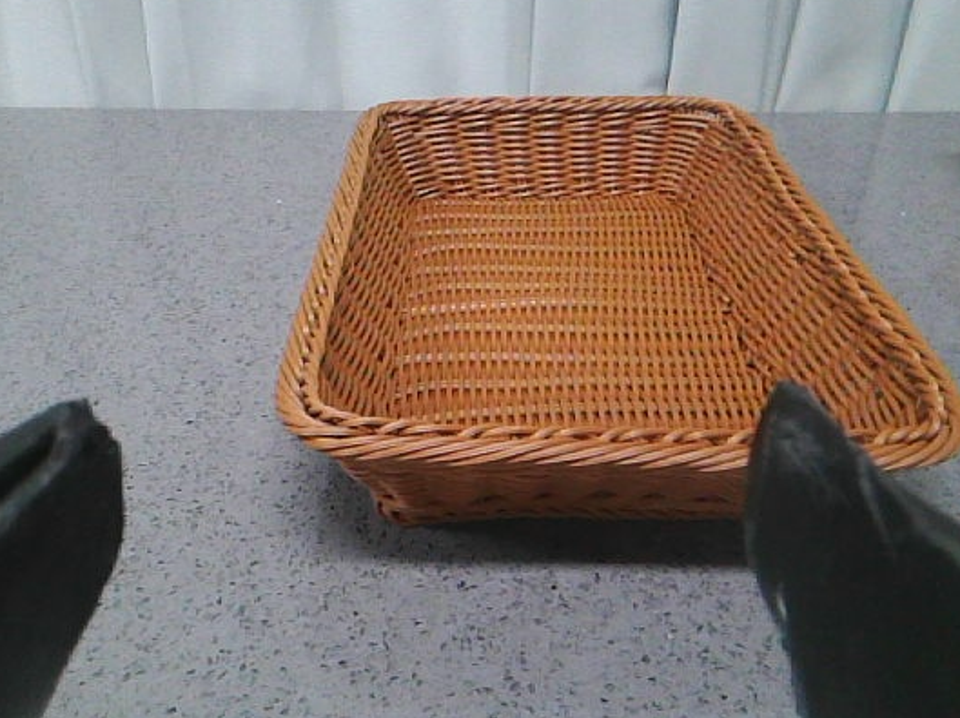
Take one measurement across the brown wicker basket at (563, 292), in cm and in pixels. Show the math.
Actual size ≈ 24.1 cm
Edge pixels: (298, 314), (891, 300)
Apparent size = √((891 − 298)² + (314 − 300)²) = 593 px
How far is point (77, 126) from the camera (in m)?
0.720
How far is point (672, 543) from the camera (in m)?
0.339
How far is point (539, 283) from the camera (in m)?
0.484
